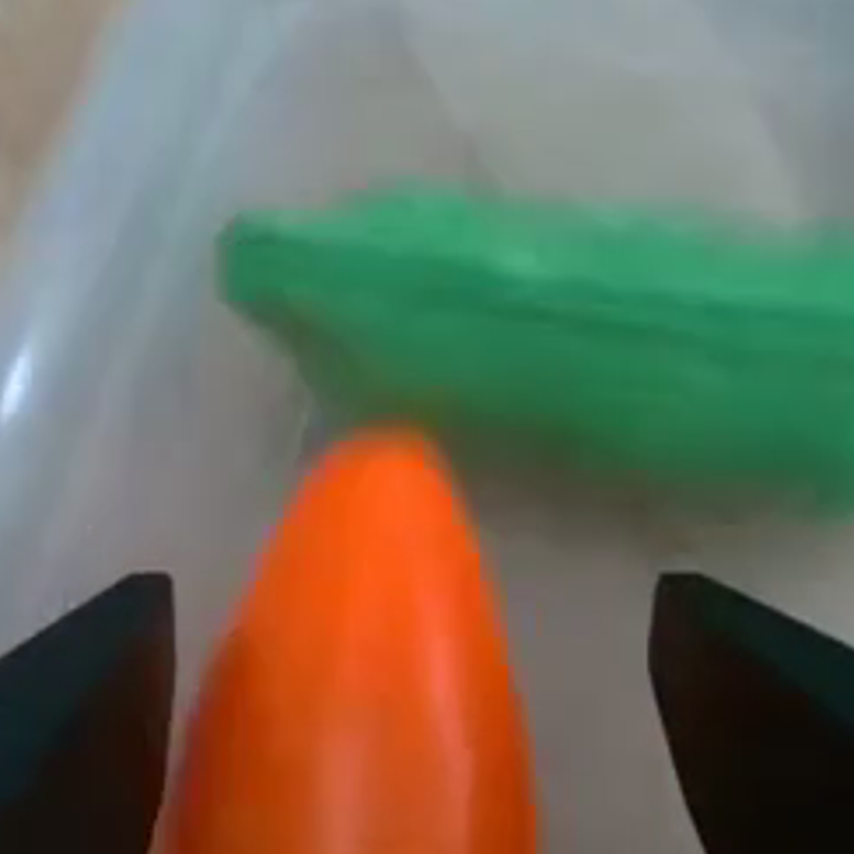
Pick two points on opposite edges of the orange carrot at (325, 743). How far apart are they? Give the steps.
Physical size ≈ 2.8 cm
Opposite edges: (187, 743), (526, 743)
Apparent size = 526 − 187 = 339 px
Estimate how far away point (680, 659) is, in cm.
10.0
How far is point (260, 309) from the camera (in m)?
0.12
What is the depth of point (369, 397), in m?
0.12
